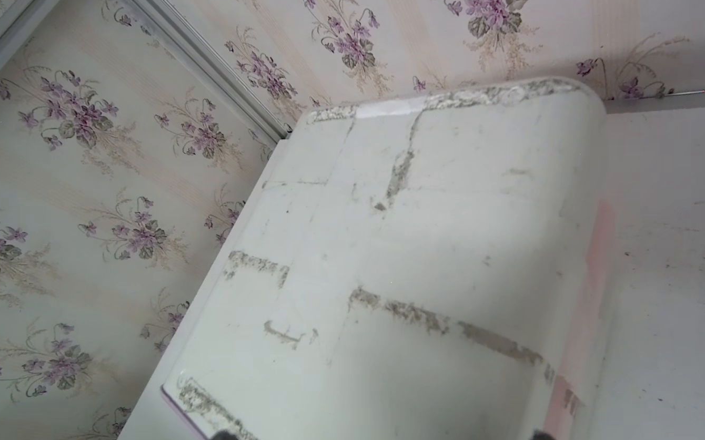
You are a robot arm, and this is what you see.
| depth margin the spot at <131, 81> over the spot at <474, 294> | 20.5 inches |
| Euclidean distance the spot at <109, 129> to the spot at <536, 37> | 25.6 inches |
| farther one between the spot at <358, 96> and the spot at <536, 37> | The spot at <358, 96> |
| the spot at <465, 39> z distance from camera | 17.4 inches |
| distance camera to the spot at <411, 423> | 4.5 inches |
